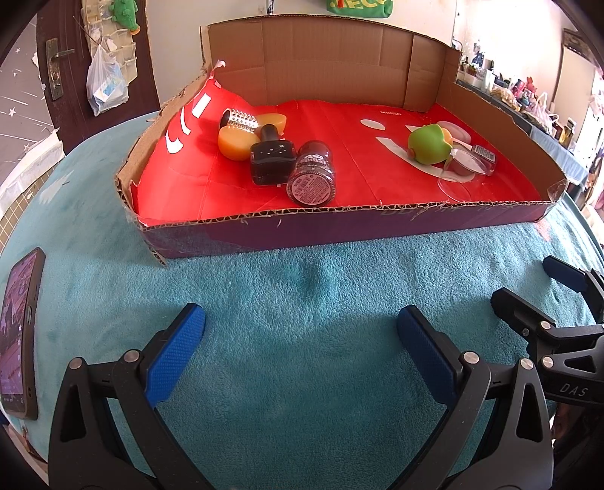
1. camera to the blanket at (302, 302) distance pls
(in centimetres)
I'd say 11.3 cm.
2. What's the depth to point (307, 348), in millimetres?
Looks like 98 mm.
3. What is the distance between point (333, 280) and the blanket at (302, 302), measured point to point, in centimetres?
I'd say 2.0 cm.
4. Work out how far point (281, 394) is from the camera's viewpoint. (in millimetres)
The camera is 84 mm from point (281, 394).
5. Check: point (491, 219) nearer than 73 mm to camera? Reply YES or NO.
NO
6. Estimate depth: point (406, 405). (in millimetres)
78 mm or so.
